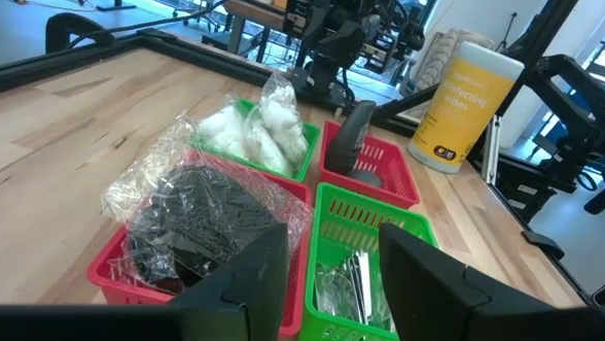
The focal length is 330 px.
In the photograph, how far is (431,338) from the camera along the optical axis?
7.0 cm

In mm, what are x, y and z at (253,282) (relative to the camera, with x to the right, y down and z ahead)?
(-10, 22, 65)

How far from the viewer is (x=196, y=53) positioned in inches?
27.08

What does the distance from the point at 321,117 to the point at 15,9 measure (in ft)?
11.832

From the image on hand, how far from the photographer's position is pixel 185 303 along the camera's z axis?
56 mm

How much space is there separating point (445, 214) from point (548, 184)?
0.456 metres

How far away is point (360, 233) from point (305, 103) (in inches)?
16.42

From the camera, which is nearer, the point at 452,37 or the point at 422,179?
the point at 422,179

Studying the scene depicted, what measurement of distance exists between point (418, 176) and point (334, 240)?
28.6 cm

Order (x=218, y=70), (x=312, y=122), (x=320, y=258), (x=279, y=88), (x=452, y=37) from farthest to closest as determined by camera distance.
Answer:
(x=452, y=37) → (x=218, y=70) → (x=312, y=122) → (x=279, y=88) → (x=320, y=258)

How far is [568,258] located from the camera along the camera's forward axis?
2.214m

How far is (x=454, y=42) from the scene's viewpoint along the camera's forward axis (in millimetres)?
2826

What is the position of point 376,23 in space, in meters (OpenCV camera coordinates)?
(0.112, -0.224, 0.510)

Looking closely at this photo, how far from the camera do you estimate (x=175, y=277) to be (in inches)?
7.00

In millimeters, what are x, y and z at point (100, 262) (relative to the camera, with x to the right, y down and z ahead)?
(-106, 48, 174)

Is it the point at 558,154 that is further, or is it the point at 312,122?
the point at 558,154

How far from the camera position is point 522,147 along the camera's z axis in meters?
3.965

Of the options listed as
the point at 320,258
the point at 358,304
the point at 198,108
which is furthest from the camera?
the point at 198,108

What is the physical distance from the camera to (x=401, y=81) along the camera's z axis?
3.650 m

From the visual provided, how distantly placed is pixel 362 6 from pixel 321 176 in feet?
0.972

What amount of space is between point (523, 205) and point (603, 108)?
25.2 centimetres

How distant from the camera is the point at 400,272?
86mm
